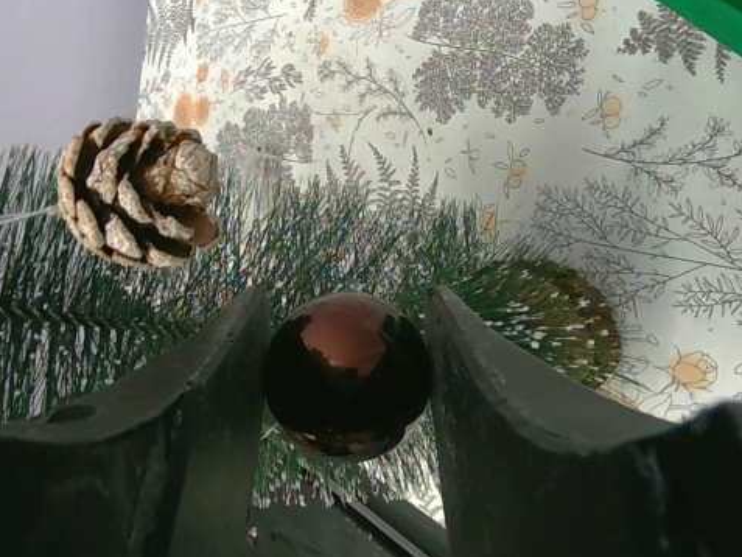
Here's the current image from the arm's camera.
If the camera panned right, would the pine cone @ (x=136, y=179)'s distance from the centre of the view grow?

yes

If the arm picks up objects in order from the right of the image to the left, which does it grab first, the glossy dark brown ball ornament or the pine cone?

the glossy dark brown ball ornament

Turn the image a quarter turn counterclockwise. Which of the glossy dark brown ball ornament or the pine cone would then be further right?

the glossy dark brown ball ornament

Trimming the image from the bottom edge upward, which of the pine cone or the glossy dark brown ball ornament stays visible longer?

the pine cone

